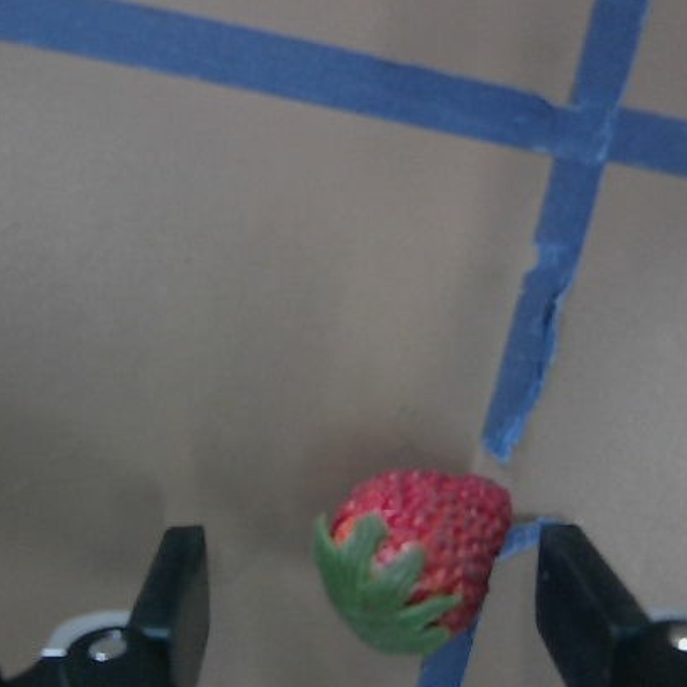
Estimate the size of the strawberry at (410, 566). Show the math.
True size ≈ 3.2 cm
Edges: (406, 653), (415, 471)
Size in the image = √((415 - 406)² + (653 - 471)²) = 182 px
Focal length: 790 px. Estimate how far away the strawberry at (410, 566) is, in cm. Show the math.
Distance = focal length · true size / size in the image = 790 · 3.2 / 182 = 13.9 cm
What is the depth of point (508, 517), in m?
0.148
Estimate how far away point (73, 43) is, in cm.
13.1
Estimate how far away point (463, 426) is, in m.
0.158
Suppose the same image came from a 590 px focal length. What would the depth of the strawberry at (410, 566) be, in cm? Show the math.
Distance = focal length · true size / size in the image = 590 · 3.2 / 182 = 10.4 cm
